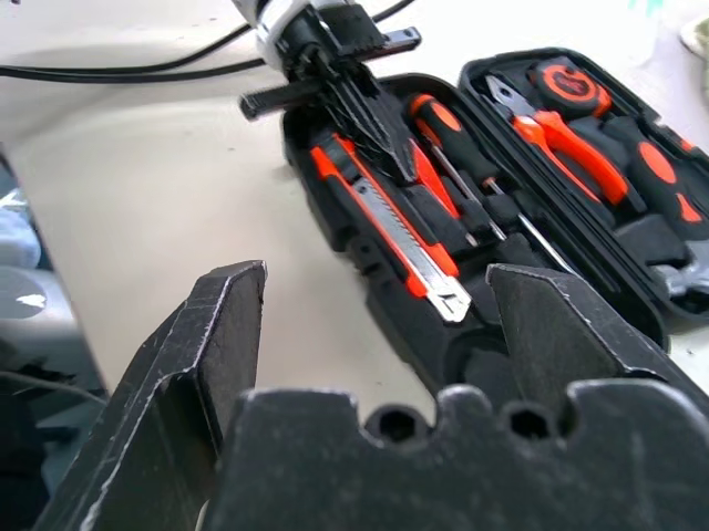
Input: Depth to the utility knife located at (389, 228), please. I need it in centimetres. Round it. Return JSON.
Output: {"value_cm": 24}
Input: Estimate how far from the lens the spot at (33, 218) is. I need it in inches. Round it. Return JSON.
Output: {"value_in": 9}
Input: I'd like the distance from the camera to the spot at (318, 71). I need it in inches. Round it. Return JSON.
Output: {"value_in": 10}
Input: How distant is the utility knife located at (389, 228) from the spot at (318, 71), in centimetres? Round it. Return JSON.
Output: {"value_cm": 10}
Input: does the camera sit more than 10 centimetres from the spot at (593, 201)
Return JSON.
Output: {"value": true}
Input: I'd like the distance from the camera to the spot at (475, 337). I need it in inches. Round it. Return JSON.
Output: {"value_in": 9}
